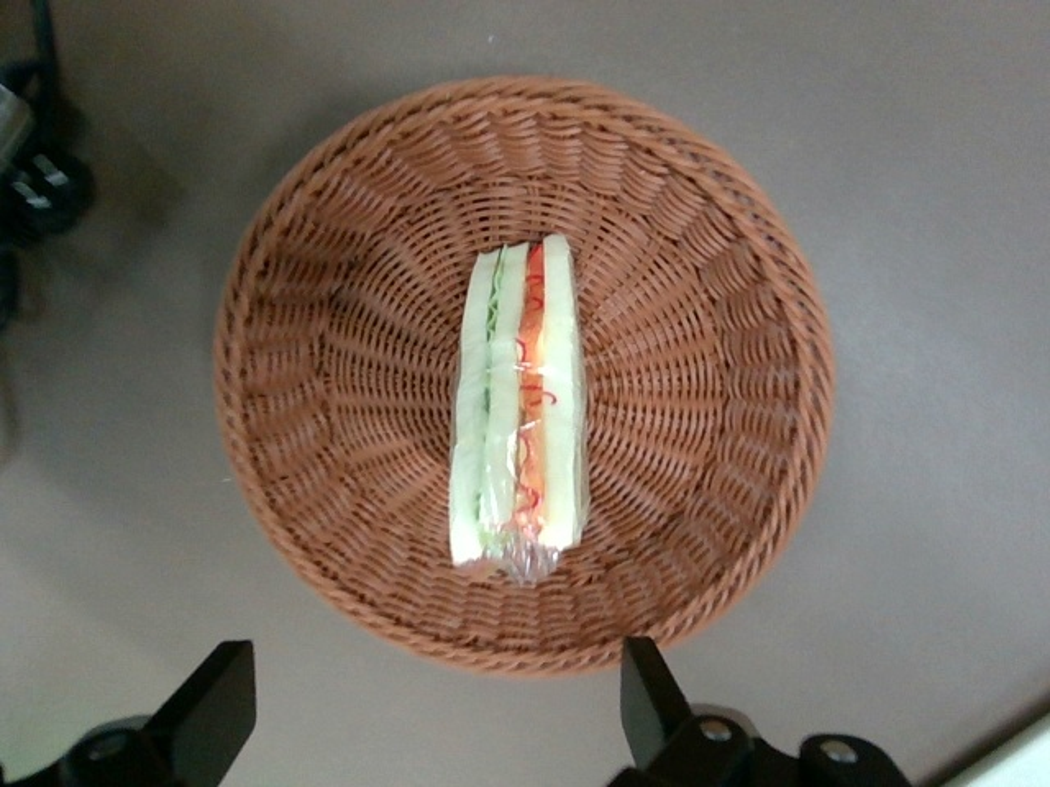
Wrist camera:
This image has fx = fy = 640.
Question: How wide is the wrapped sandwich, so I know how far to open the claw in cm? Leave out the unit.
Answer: 5.6

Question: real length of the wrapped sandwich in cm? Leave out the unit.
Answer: 15.5

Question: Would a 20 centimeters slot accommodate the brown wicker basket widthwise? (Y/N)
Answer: N

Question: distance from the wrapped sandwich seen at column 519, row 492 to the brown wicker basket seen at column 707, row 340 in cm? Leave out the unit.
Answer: 13.3

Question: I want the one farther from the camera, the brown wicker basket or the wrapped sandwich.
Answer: brown wicker basket

